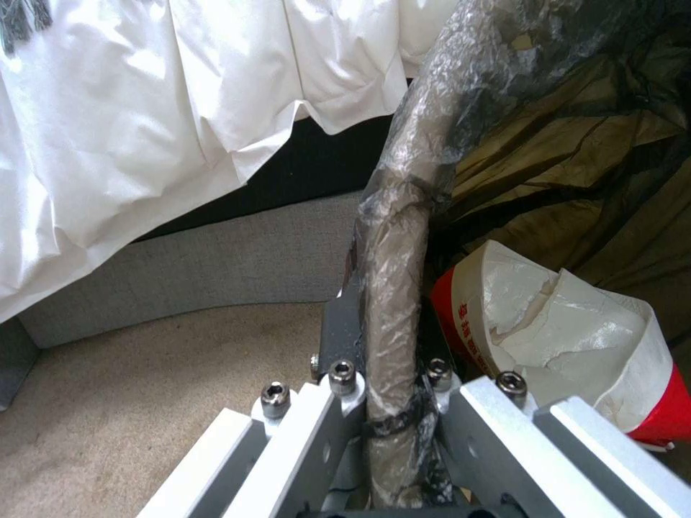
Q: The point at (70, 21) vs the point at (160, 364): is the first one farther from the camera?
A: no
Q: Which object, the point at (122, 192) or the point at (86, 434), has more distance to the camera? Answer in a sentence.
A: Of the point at (122, 192) and the point at (86, 434), the camera is farther from the point at (86, 434).
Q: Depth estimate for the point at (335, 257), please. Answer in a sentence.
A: The z-distance from the camera to the point at (335, 257) is 669 millimeters.
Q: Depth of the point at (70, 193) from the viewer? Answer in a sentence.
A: From where the picture was taken, the point at (70, 193) is about 434 millimeters away.
